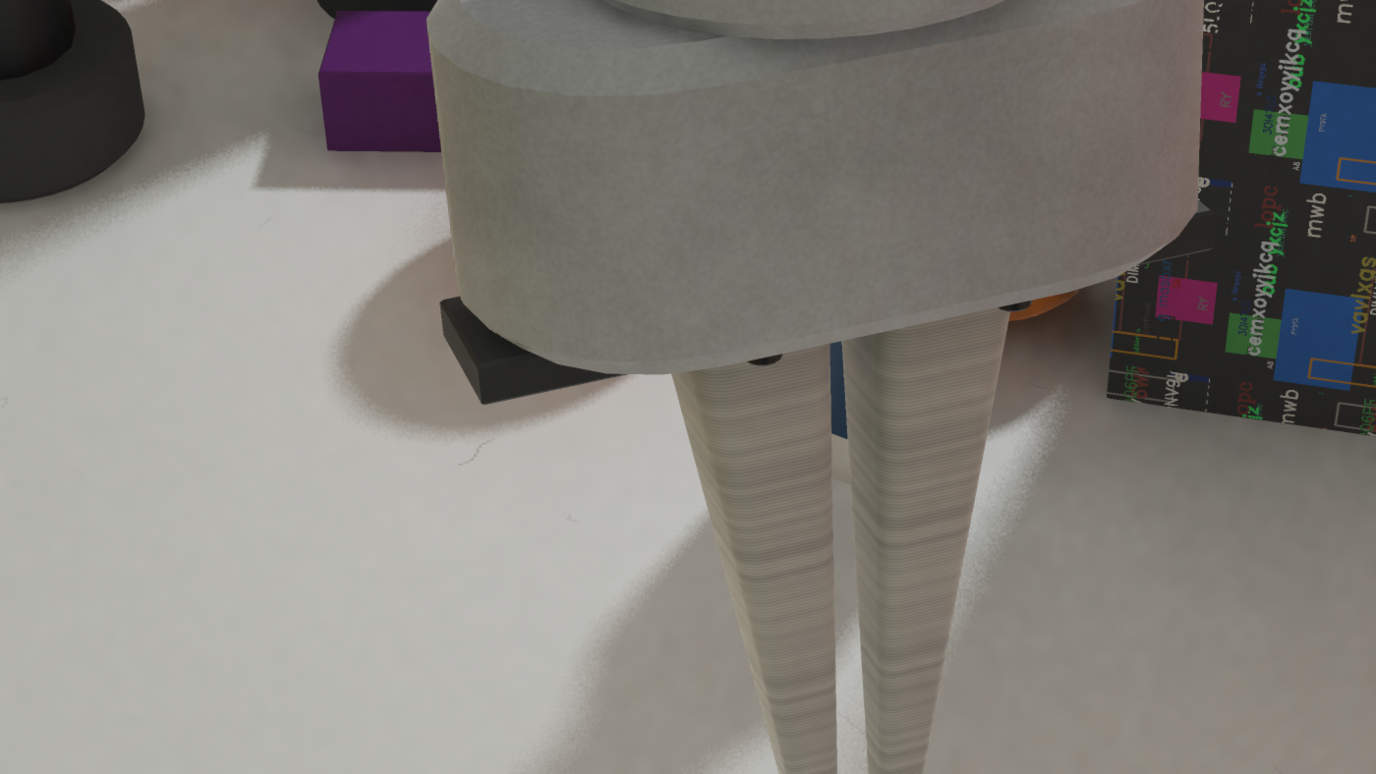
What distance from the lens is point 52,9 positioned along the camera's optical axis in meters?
0.84

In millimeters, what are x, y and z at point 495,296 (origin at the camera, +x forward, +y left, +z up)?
(346, 24, 11)

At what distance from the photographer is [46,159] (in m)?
0.84

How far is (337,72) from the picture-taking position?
2.787 ft

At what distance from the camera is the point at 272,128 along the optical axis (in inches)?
34.60

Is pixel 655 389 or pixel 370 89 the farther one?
pixel 370 89

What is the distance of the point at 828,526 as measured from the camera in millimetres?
382

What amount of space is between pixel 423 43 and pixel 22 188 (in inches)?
5.06

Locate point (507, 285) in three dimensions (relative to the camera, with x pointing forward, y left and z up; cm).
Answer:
(34.4, 2.2, 1.2)

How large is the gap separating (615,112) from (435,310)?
18.91 inches

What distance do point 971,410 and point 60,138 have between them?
1.699ft

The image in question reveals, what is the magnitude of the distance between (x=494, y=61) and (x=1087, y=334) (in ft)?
1.56

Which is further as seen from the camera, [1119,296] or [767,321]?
[1119,296]

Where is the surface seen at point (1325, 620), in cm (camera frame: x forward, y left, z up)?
(69.0, -15.7, -5.7)

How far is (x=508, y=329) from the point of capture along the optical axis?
34.7 centimetres

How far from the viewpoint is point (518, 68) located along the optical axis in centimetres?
32.8

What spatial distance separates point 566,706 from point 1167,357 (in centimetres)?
19.3

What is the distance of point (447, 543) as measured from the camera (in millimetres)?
721

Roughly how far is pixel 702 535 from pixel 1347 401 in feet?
0.57

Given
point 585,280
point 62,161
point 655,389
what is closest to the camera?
point 585,280

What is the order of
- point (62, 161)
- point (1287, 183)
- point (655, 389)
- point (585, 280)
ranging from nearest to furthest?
point (585, 280) → point (1287, 183) → point (655, 389) → point (62, 161)

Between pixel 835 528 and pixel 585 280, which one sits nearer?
pixel 585 280

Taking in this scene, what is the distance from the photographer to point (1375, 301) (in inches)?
28.33
